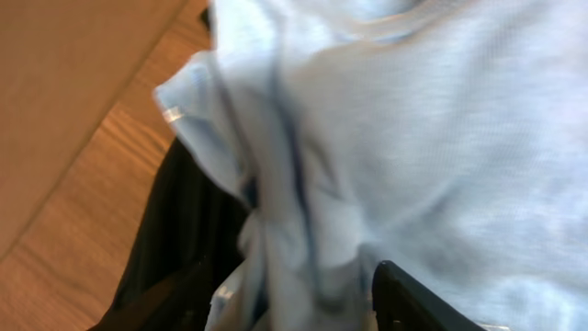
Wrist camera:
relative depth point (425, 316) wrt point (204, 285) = -0.03 m
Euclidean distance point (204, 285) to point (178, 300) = 0.02 m
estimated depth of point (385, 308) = 0.08 m
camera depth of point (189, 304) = 0.08 m
